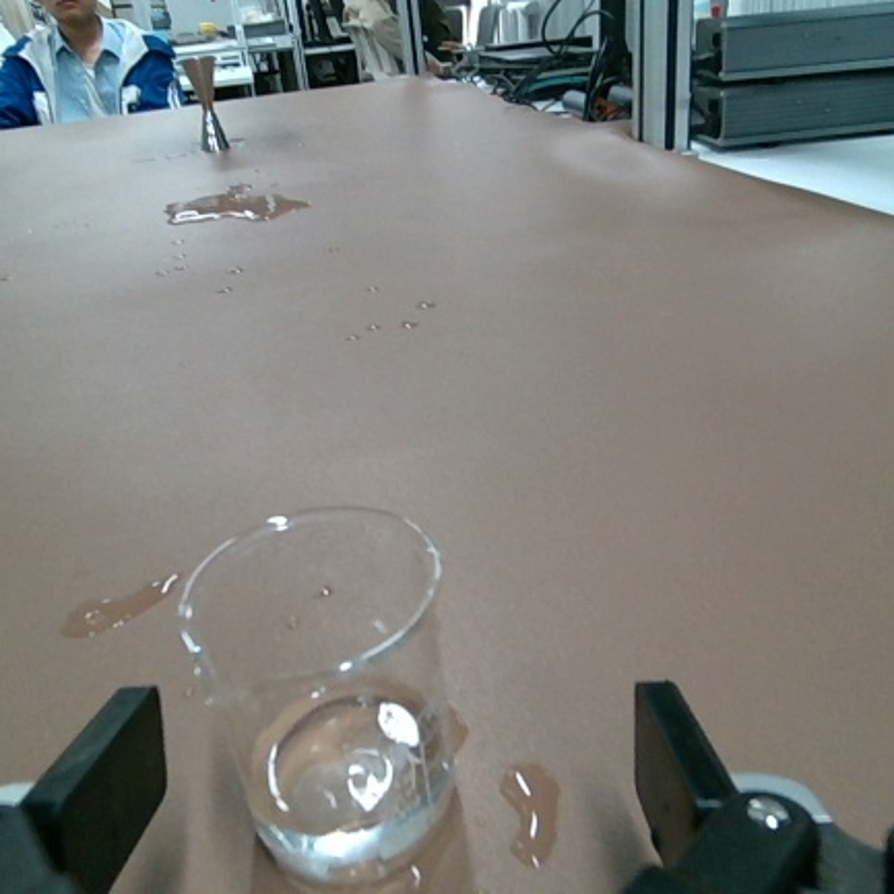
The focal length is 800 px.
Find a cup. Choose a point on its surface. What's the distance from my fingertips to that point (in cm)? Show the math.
Where the fingertips would meet: at (402, 692), depth ≈ 16.4 cm
Cup: at (306, 614), depth ≈ 22.5 cm
Ahead = object depth - fingertip depth = 22.5 - 16.4 = 6.1 cm
Right of the fingertips ≈ -3.1 cm
Down from the fingertips ≈ 0.0 cm
Straight-line distance = sqrt(ahead^2 + right^2 + down^2) = sqrt(6.1^2 + (-3.1)^2 + 0.0^2) = 6.8 cm
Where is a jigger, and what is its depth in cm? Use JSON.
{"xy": [199, 69], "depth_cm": 106.2}
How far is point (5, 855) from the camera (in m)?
0.097
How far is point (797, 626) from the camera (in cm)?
21.2
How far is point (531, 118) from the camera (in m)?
1.066
